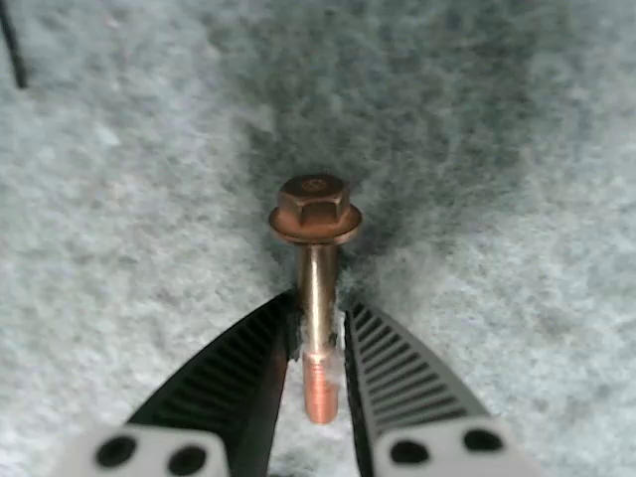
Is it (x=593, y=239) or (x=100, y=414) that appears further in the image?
(x=100, y=414)

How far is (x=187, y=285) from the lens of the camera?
0.384 feet

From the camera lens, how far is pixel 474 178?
4.19 inches

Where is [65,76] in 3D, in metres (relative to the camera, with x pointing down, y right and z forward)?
(-0.034, -0.053, 0.094)

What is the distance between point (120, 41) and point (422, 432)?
95 millimetres

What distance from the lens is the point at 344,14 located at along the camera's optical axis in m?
0.092

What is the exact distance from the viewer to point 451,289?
0.389ft

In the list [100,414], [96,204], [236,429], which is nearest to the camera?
[236,429]

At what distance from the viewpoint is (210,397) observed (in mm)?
91

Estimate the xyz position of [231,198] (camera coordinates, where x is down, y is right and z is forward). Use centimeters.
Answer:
(-1.0, -2.1, 10.7)

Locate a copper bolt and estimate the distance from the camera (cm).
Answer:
(314, 215), 9.5 cm

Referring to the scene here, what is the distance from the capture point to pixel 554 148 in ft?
0.341

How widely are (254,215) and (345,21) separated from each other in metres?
0.047

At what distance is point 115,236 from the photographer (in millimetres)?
111

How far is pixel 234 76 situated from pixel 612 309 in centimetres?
11.5

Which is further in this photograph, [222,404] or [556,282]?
[556,282]

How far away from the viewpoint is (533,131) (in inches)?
4.02

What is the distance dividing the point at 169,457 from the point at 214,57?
77mm
